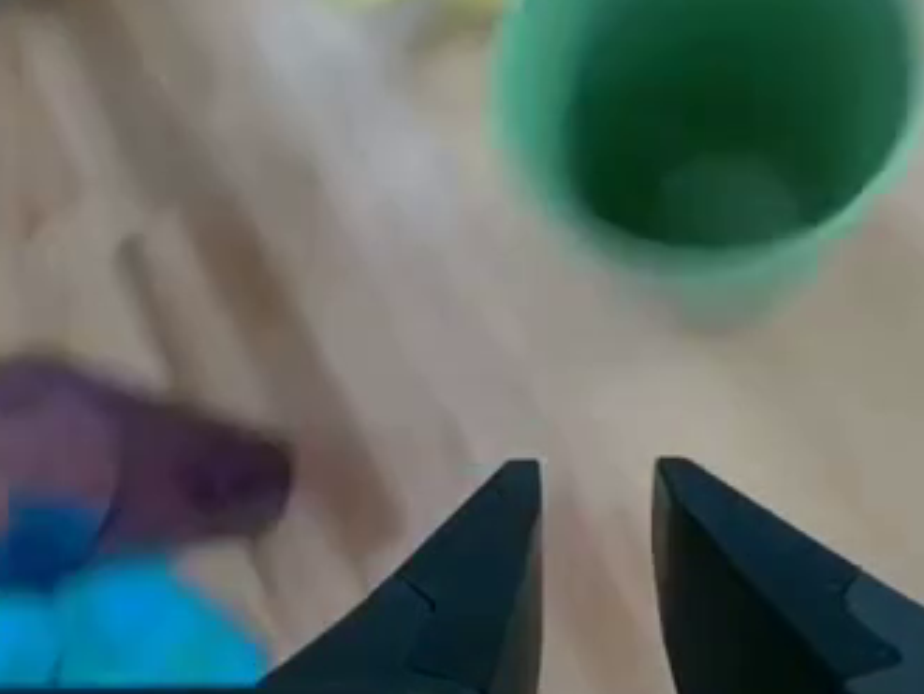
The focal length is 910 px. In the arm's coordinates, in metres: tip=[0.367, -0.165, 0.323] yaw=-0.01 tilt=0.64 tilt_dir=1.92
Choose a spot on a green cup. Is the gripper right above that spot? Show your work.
Green cup: at (714, 74)
Where the gripper would land: (725, 540)
Offset right in the image ≈ 0.012 m
Offset up in the image ≈ 0.122 m
Image right, in the arm's axes = (cos(yaw), sin(yaw)) = (cos(-0.01), sin(-0.01)) = (1.000, -0.010)
Image up, in the arm's axes = (-sin(yaw), cos(yaw)) = (0.010, 1.000)
Move = offset right * image right + offset up * image up = 0.012 * (1.000, -0.010) + 0.122 * (0.010, 1.000) = (0.013, 0.122) m
Goal = tip + move = (0.367, -0.165) + (0.013, 0.122) = (0.380, -0.043) m
Length of the move = sqrt(0.013^2 + 0.122^2) = 0.123 m
Lined up (within 0.02 m)? 0.123 >= 0.02, so no
